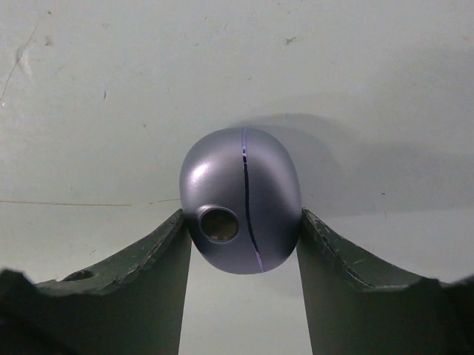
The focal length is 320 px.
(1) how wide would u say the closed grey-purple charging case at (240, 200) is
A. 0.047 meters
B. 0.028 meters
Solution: A.
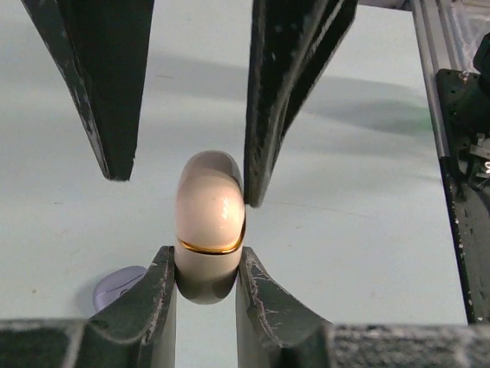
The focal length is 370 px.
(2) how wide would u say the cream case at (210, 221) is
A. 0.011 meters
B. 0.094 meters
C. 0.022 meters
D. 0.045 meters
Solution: C.
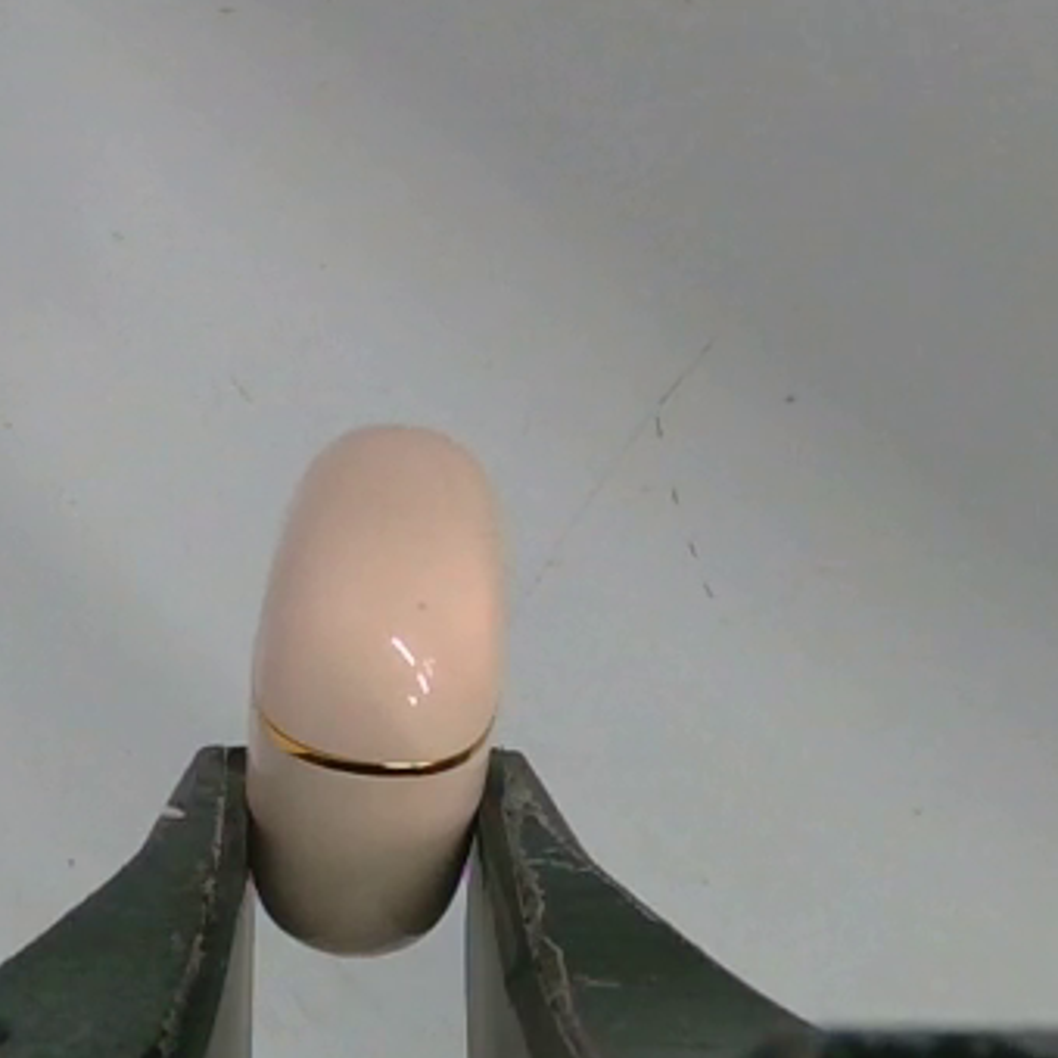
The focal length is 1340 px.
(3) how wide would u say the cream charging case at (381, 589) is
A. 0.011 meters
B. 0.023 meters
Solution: B.
